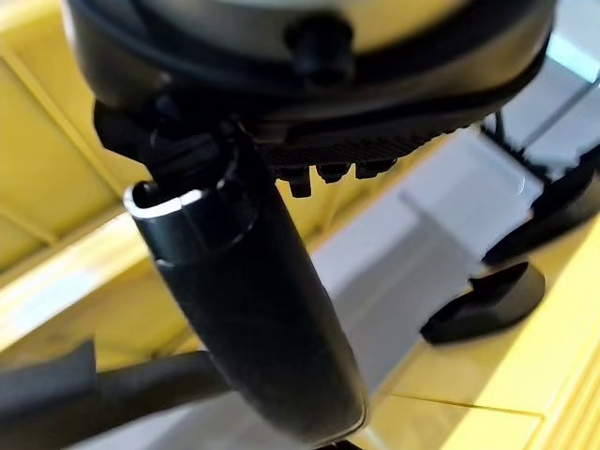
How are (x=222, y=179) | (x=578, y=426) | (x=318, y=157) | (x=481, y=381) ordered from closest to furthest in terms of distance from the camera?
1. (x=222, y=179)
2. (x=318, y=157)
3. (x=578, y=426)
4. (x=481, y=381)

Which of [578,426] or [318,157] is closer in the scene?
[318,157]

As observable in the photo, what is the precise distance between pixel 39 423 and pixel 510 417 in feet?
1.373

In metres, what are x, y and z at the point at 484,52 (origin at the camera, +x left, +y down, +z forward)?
(-0.038, -0.037, 0.056)

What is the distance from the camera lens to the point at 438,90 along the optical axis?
6.1 cm

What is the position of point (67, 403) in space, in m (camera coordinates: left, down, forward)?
(0.184, 0.134, 0.223)

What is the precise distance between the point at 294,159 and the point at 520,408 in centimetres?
35.2

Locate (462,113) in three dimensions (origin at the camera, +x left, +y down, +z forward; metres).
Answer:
(-0.038, -0.028, 0.065)

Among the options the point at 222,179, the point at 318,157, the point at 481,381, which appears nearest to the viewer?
the point at 222,179

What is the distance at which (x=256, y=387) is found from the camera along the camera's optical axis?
0.075m

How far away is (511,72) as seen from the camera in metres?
0.062

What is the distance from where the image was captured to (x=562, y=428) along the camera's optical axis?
0.238 m

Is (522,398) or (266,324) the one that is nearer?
(266,324)

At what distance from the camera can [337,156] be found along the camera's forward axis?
7.5 cm

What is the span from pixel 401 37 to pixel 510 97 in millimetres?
34

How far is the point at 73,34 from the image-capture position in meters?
0.047

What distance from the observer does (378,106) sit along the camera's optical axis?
0.203 ft

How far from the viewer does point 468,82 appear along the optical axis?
6.1 centimetres

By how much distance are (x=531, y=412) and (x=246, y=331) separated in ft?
1.098

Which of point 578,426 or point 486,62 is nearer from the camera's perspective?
point 486,62

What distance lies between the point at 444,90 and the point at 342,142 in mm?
24

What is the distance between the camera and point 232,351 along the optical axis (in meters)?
0.070

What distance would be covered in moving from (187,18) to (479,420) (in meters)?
0.409
